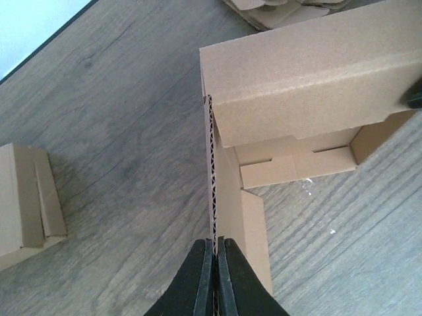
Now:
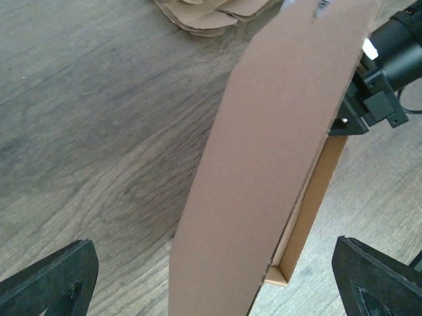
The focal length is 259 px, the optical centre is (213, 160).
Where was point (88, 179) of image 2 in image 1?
[195, 192]
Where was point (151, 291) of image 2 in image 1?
hidden
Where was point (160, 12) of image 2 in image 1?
[244, 22]
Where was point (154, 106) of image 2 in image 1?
hidden
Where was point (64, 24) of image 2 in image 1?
[162, 54]
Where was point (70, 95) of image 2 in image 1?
[172, 116]
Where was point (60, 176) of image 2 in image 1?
[171, 190]
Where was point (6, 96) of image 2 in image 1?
[125, 125]
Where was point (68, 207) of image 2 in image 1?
[180, 218]
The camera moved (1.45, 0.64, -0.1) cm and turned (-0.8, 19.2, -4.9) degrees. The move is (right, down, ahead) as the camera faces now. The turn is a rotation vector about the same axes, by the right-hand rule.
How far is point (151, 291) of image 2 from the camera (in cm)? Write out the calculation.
Same point in image 1: hidden, so can't triangulate
Depth ≈ 28.5 cm
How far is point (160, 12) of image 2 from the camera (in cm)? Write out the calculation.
Same point in image 1: (244, 22)
Lens distortion: small
With the camera's turn undone = (244, 22) rotated by (0.8, -19.2, 4.9) degrees = (168, 16)
Parallax in x = 168 - 160 = 8 px, too small to triangulate
Depth ≈ 36.1 cm
